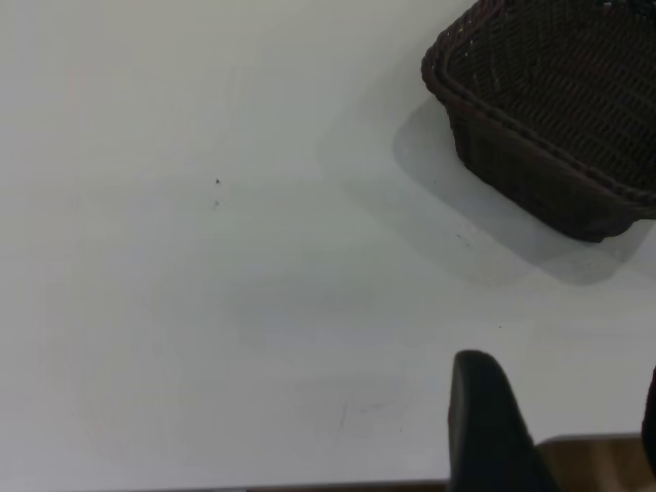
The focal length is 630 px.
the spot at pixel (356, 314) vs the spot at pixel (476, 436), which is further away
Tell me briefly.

Looks like the spot at pixel (356, 314).

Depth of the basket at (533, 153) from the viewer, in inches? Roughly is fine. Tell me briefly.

Around 16 in.

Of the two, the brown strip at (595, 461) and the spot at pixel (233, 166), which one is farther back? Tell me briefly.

Probably the spot at pixel (233, 166).

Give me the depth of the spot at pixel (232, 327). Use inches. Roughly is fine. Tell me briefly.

18 in from the camera.

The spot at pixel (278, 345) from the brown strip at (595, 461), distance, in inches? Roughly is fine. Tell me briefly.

9 in

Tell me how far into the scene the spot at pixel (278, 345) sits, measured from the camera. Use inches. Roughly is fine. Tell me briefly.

About 18 in.

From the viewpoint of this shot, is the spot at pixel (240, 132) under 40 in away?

Yes

